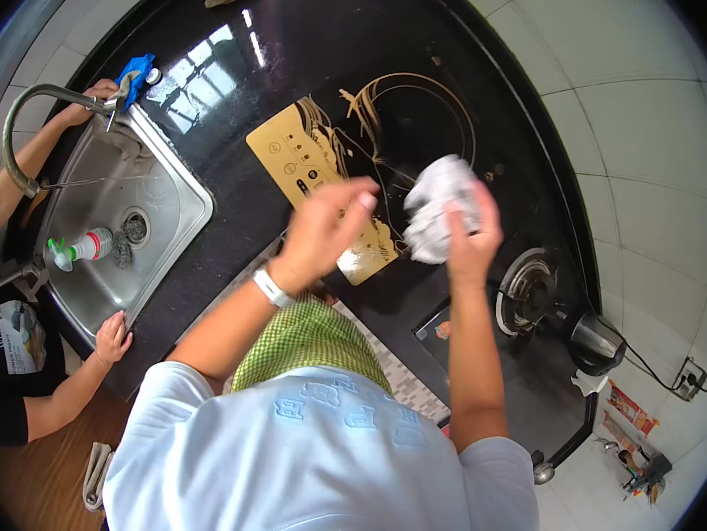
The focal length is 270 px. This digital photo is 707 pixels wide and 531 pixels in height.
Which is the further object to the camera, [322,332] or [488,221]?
[322,332]

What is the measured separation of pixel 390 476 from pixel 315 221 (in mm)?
253

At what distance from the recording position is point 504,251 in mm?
525

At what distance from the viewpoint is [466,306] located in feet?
1.036

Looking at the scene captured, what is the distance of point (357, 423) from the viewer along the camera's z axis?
227 millimetres

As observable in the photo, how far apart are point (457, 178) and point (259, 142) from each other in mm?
274

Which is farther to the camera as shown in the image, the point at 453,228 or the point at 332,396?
the point at 453,228

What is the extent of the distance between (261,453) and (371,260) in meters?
0.314

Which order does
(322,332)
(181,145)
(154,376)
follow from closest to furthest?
(154,376) < (181,145) < (322,332)

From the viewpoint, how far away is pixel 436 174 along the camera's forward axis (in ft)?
1.058

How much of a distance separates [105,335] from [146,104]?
465mm

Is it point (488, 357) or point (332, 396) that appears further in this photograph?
point (488, 357)

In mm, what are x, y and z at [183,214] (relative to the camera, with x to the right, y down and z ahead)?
(-289, -87, 393)

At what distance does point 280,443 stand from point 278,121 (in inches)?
15.30

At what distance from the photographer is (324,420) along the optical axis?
219 millimetres

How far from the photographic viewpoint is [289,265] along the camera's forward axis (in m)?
0.285

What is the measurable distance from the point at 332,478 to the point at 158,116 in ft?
1.834

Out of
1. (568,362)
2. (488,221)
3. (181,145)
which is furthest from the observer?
(568,362)

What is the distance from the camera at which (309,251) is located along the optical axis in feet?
0.915

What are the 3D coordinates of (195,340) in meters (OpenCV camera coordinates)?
(-0.186, 0.088, 0.273)

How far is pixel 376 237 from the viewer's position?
1.360 ft

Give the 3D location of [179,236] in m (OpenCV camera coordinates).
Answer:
(-0.300, -0.052, 0.400)

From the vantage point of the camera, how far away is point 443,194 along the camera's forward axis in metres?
0.311
